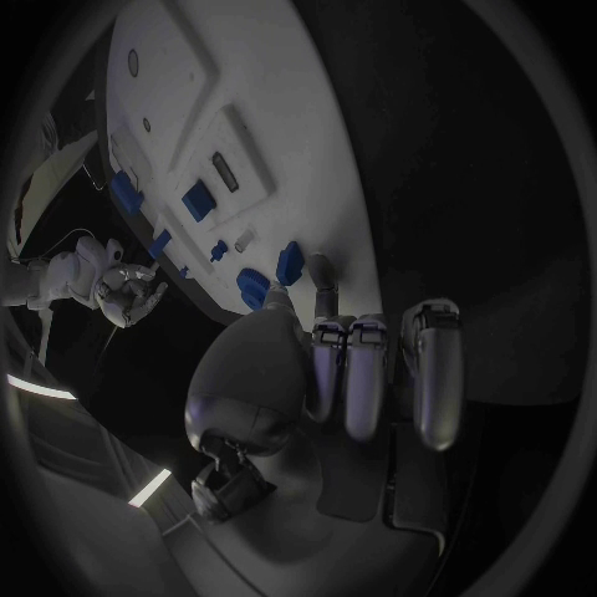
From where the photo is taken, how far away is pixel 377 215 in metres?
0.088

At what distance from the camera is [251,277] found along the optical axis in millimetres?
185

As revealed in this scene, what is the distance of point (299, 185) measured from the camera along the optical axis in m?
0.090

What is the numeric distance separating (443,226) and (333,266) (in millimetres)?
78

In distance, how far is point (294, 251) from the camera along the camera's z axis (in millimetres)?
128

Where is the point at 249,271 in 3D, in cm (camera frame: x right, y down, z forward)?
(-6.0, -2.5, 18.9)

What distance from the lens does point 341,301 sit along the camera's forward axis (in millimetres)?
160

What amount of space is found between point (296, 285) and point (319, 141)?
0.122 meters

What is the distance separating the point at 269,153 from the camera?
3.21 inches

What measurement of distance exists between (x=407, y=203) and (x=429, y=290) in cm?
6.0

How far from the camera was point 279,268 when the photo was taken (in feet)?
0.407

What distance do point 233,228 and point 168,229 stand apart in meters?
0.137

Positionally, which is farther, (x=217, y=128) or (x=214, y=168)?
(x=214, y=168)

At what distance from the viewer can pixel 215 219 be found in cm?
14.1

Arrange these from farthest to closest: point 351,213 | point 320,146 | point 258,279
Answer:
point 258,279 > point 351,213 > point 320,146

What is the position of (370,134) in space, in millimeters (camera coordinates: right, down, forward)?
(31, -60, 59)

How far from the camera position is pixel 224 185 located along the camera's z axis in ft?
0.344

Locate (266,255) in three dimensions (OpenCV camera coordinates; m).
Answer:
(-0.033, -0.034, 0.161)

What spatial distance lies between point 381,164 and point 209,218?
15.0 centimetres

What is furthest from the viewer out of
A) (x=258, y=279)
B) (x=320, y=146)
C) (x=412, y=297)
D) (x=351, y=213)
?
(x=258, y=279)

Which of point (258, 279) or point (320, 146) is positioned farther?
point (258, 279)

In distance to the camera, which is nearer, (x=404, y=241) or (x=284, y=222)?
(x=404, y=241)

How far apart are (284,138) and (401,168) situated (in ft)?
0.194
